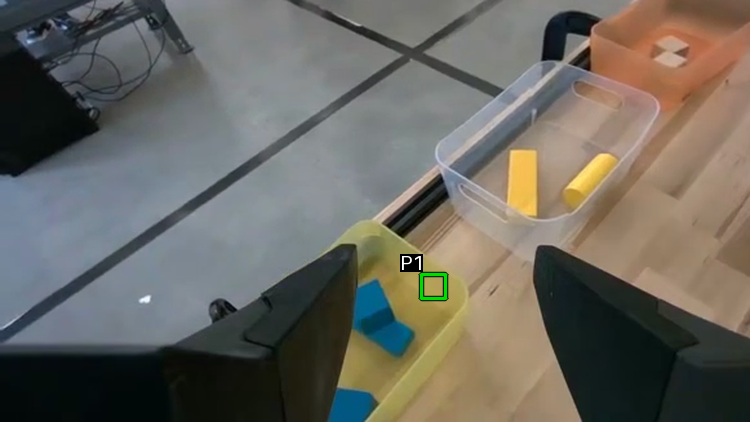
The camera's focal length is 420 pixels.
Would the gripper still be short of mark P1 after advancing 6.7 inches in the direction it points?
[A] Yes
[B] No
A
